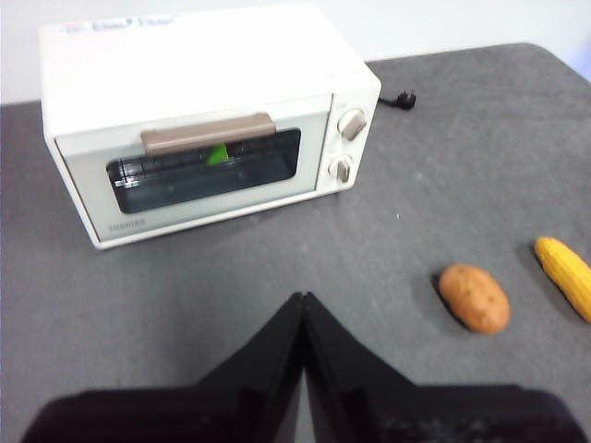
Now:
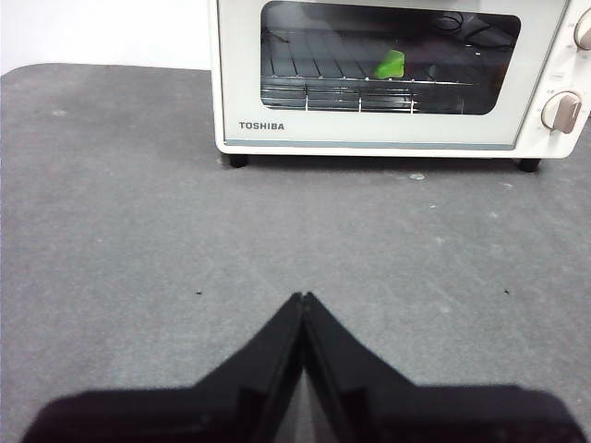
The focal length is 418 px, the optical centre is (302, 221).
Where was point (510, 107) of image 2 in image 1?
[306, 171]
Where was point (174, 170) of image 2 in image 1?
[61, 261]
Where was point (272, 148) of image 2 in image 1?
[139, 234]
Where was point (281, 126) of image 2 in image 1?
[142, 221]
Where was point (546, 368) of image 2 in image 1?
hidden
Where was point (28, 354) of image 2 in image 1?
out of view
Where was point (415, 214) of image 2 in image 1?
[252, 263]
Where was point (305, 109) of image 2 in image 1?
[158, 207]
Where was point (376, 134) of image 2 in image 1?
[216, 205]
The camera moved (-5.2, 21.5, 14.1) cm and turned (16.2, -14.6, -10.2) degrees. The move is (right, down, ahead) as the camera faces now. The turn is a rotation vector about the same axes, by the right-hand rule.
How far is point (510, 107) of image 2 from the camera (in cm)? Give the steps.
Same point in image 1: (306, 171)
Lens distortion: small
Without the rotation = (306, 171) rotated by (-16.2, 14.6, 10.2) degrees = (414, 302)
Disparity in y = 302 - 107 = 195 px
Pixels from centre = 302 - 221 = 81 px
Depth = (focal length × move down - pixels from centre × move ahead) / disparity = (418 × 21.5 - 81 × 14.1) / 195 = (8987 - 1142.1) / 195 = 7844.9 / 195 = 40.2 cm
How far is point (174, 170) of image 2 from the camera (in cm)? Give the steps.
Same point in image 1: (61, 261)
Lens distortion: small
Without the rotation = (61, 261) rotated by (-16.2, 14.6, 10.2) degrees = (166, 342)
Disparity in y = 342 - 170 = 172 px
Pixels from centre = 342 - 221 = 121 px
Depth = (focal length × move down - pixels from centre × move ahead) / disparity = (418 × 21.5 - 121 × 14.1) / 172 = (8987 - 1706.1) / 172 = 7280.9 / 172 = 42.3 cm
